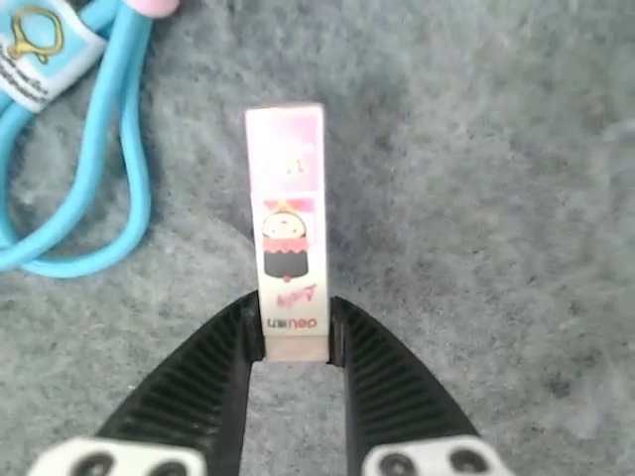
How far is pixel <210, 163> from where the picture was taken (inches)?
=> approximately 5.3 inches
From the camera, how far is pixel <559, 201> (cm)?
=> approximately 14.6 centimetres
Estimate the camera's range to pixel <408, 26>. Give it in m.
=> approximately 0.129 metres
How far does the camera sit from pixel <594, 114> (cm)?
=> approximately 13.9 centimetres
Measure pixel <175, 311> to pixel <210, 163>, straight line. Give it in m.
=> approximately 0.050 metres
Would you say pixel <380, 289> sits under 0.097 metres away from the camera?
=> no
